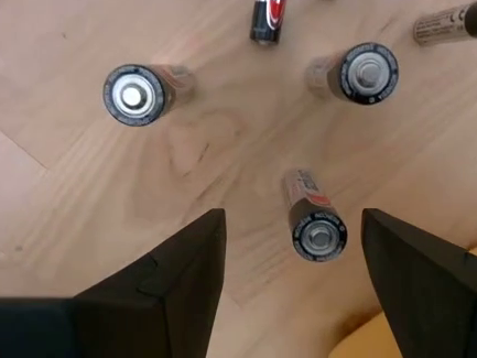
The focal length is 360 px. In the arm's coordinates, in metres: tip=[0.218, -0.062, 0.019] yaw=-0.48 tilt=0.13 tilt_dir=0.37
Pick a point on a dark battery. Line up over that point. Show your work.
Dark battery: pixel (317, 227)
Where the gripper would land: (293, 225)
Error right in the picture ~ 0.003 m
Error up in the picture ~ 0.008 m
Picture right, in the arm's axes = (cos(yaw), sin(yaw)) = (cos(-0.48), sin(-0.48)) = (0.887, -0.462)
Picture up, in the arm's axes = (-sin(yaw), cos(yaw)) = (0.462, 0.887)
Move = error right * picture right + error up * picture up = 0.003 * (0.887, -0.462) + 0.008 * (0.462, 0.887) = (0.006, 0.006) m
Goal = tip + move = (0.218, -0.062) + (0.006, 0.006) = (0.224, -0.056) m
Distance to move = sqrt(0.006**2 + 0.006**2) = 0.008 m
Lined up already (within 0.02 m)? 0.008 < 0.02, so yes
